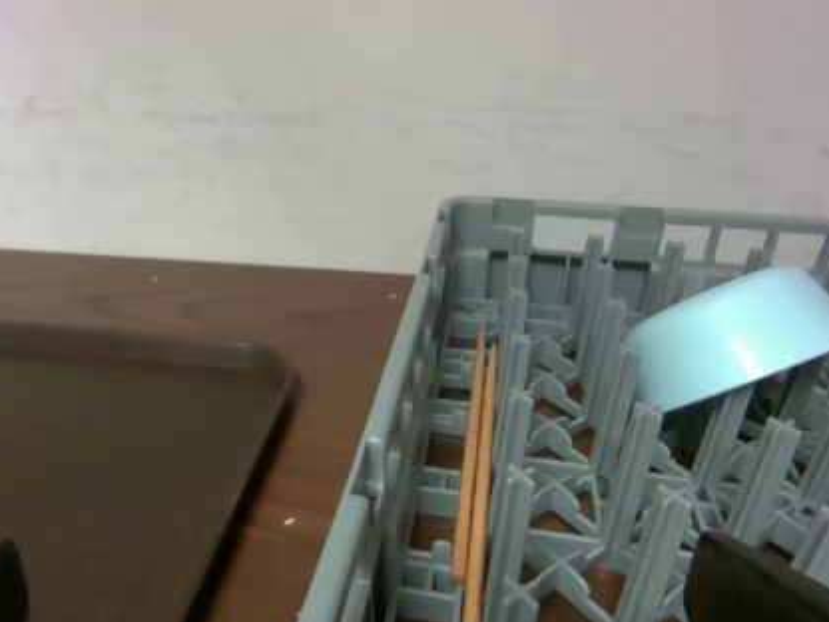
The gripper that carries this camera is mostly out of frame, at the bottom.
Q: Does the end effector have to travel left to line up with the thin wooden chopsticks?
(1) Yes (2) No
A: 2
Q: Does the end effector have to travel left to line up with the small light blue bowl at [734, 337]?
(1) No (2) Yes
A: 1
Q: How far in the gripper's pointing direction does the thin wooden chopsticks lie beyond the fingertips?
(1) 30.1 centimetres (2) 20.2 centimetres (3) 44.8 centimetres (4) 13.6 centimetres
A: 2
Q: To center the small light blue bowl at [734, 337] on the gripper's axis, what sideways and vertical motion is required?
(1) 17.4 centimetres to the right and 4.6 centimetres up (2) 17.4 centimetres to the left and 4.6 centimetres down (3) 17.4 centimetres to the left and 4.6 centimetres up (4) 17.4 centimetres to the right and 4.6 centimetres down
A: 4
